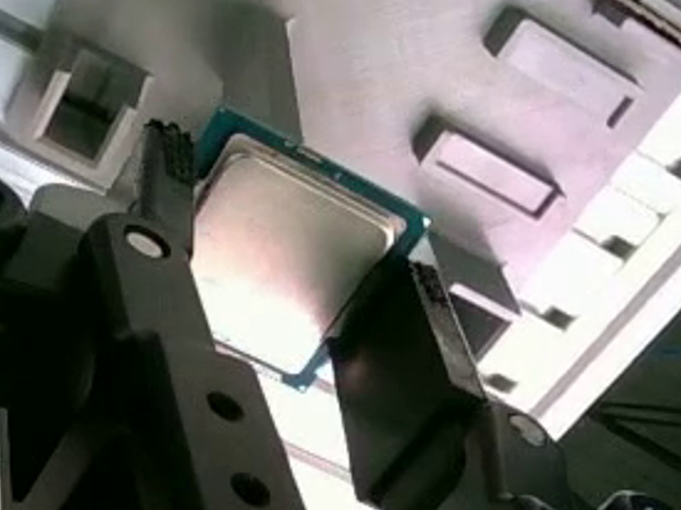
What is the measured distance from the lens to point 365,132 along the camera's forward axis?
1.257ft

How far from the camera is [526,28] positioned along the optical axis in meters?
0.36

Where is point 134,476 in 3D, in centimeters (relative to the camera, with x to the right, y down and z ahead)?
(-1.8, 1.9, 8.3)

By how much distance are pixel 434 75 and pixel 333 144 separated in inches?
1.79

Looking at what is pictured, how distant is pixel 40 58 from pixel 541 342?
24.6cm

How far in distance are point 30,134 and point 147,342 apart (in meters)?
0.26

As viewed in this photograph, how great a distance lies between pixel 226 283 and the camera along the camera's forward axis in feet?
0.49

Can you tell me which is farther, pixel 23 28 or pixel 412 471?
pixel 23 28

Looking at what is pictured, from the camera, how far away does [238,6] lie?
0.35 meters

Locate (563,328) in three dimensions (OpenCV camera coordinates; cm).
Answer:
(9.7, 3.3, 44.7)

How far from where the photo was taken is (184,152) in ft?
0.47

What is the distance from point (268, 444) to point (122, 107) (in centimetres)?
26.2

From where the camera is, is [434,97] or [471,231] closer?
[434,97]

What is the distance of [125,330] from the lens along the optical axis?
0.09 m

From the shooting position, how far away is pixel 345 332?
0.513ft

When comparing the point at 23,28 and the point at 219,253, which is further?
the point at 23,28

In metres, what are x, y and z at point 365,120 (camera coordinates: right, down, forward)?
(0.008, -0.051, 0.381)

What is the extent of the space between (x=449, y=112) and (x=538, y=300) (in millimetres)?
102

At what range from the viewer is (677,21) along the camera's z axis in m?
0.35

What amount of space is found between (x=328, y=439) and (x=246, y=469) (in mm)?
388

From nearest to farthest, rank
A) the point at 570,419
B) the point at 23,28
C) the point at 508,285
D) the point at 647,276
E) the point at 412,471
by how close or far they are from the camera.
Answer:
the point at 412,471
the point at 23,28
the point at 508,285
the point at 647,276
the point at 570,419

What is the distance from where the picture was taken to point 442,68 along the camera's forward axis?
14.72 inches

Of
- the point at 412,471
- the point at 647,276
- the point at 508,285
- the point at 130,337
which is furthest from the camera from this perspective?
the point at 647,276
